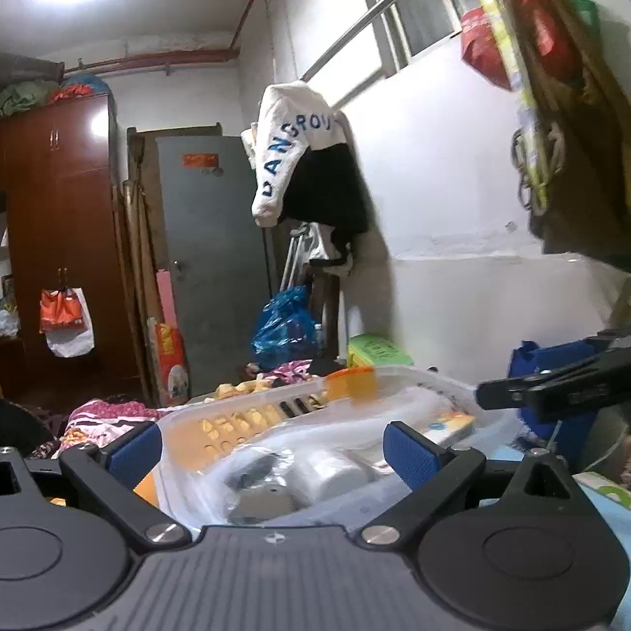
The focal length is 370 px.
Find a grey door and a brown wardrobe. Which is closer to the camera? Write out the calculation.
Grey door: pixel (213, 260), depth ≈ 265.6 cm
Brown wardrobe: pixel (62, 230), depth ≈ 200.2 cm
Comparison: 200.2 < 265.6
Closer to the camera: brown wardrobe
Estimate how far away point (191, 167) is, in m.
2.450
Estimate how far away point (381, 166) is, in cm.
121.4
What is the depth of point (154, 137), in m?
2.470
